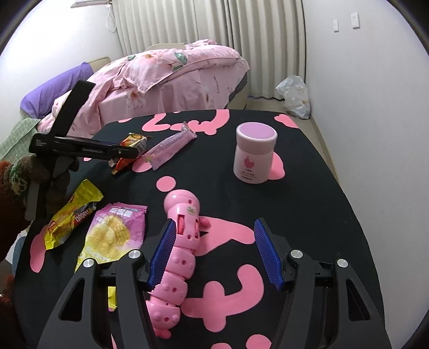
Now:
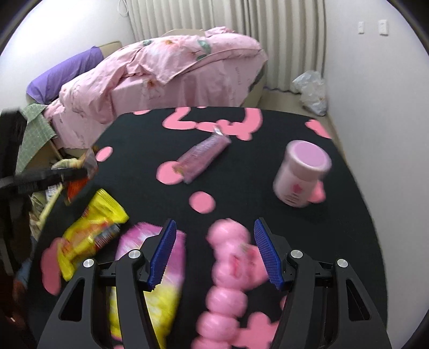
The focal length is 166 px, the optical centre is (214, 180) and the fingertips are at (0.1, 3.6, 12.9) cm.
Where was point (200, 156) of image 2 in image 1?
[167, 147]
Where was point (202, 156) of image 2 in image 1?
[169, 147]
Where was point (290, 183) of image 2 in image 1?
[241, 159]
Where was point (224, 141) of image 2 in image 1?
[190, 135]
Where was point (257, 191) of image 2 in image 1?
[216, 173]
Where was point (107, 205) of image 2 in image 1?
[89, 191]
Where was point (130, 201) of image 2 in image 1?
[107, 186]
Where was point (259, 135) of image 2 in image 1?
[224, 129]
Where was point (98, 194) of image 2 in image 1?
[83, 183]
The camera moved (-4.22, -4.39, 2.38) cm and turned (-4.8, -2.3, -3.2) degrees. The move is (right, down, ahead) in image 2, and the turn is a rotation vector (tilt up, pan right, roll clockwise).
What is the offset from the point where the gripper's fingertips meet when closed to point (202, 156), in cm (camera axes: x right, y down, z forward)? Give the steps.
Match in image 1: (169, 147)
Lens distortion: small
With the camera's turn undone = (169, 147) rotated by (4.8, 2.3, 3.2) degrees = (178, 130)
Parallax in y = 130 − 156 = -26 px
Pixels from centre = 130 − 180 = -50 px
Depth = (focal length × move down − pixels from centre × move ahead) ÷ parallax = (166 × (-4.39) − (-50) × 2.38) ÷ (-26) = (-728.74 − (-119)) ÷ (-26) = -609.74 ÷ (-26) = 23.5 cm
Right of the camera = (x − centre x) × depth ÷ focal length = (202 − 214) × 23.5 ÷ 166 = -1.7 cm
Down from the camera = (y − centre y) × depth ÷ focal length = (156 − 180) × 23.5 ÷ 166 = -3.4 cm
Offset = (right, down, depth) − fingertips = (-1.7, -3.4, 23.5) − (0.1, 3.6, 12.9) = (-1.8, -7.0, 10.6) cm
Would the fingertips close on that exact spot? no
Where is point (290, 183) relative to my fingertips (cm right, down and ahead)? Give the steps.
Match in image 1: (241, 159)
Lens distortion: too large to triangulate
Depth by eye ≈ 17.4 cm
Right of the camera ≈ 8.6 cm
Down from the camera ≈ 0.3 cm
Offset = (right, down, depth) − fingertips = (8.6, 0.3, 17.4) − (0.1, 3.6, 12.9) = (8.5, -3.3, 4.5) cm
Would the fingertips close on that exact spot? no
